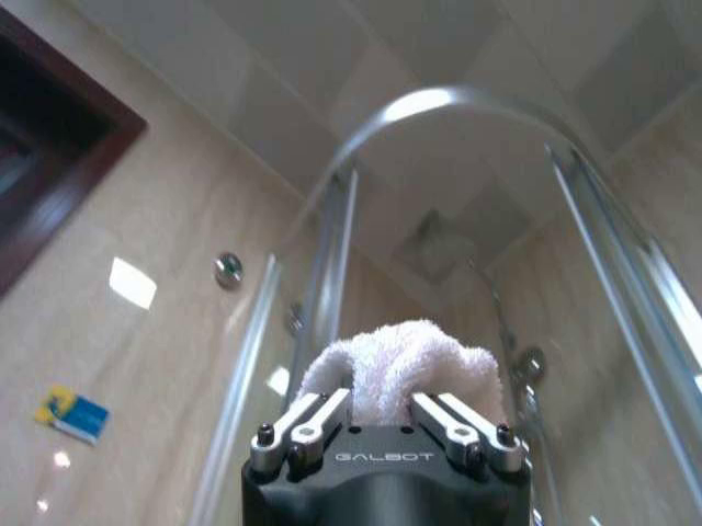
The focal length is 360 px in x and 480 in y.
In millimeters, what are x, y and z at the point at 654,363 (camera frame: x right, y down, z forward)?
(453, 106, 531)

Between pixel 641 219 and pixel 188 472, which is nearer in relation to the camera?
pixel 188 472

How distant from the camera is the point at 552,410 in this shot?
3.509 ft

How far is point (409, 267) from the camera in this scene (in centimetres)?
162.5

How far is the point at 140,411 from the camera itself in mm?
812

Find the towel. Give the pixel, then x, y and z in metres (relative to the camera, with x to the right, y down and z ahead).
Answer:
(399, 367), at (0.026, 0.041, 0.200)

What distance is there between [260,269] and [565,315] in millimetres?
1033

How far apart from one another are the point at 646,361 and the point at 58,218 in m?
1.26

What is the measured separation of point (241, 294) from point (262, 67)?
613 millimetres

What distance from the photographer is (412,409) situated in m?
0.18

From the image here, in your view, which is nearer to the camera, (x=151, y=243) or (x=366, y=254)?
(x=151, y=243)

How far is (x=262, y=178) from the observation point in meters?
1.42

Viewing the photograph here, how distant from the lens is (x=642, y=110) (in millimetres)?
1197

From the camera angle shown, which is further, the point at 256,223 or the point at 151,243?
the point at 256,223

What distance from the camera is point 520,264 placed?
4.701 feet

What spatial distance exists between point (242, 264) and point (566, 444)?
1052mm

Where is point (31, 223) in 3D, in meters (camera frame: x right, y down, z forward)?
(-0.781, -0.084, 0.858)

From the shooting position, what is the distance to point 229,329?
1039 mm
